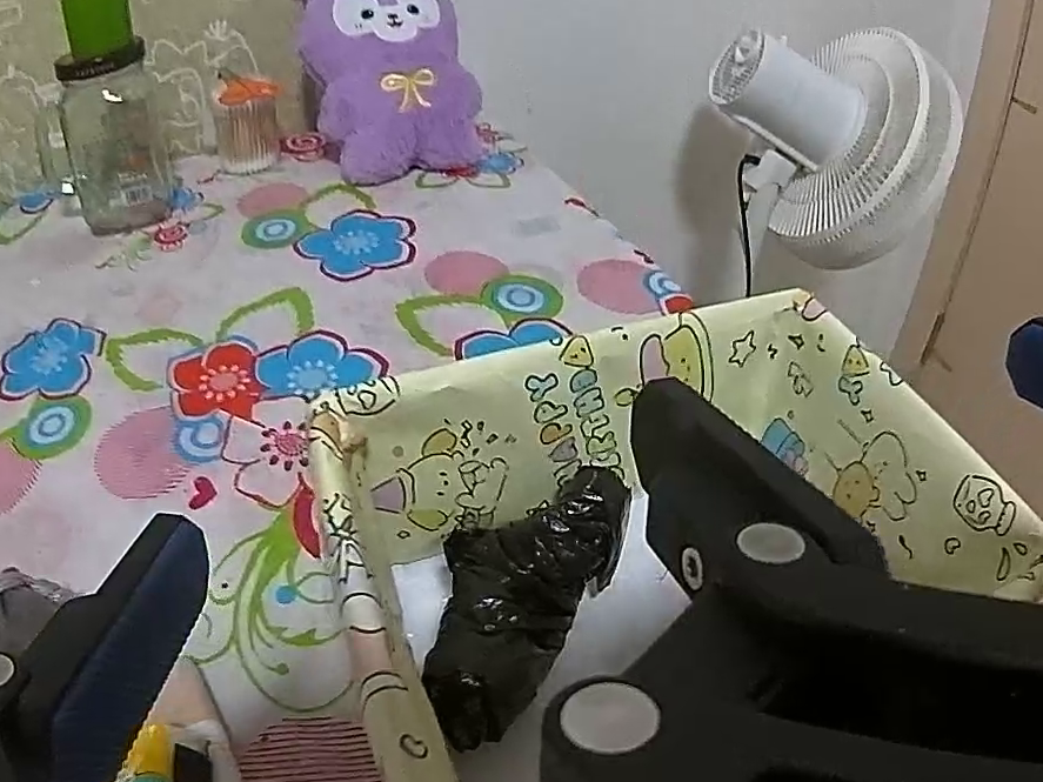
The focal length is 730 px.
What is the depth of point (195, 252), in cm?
48.9
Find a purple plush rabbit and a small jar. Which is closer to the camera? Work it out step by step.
Purple plush rabbit: at (379, 40), depth ≈ 54.8 cm
Small jar: at (116, 151), depth ≈ 47.8 cm
Depths: 47.8 < 54.8
Answer: small jar
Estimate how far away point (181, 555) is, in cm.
10.2
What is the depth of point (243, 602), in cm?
26.7
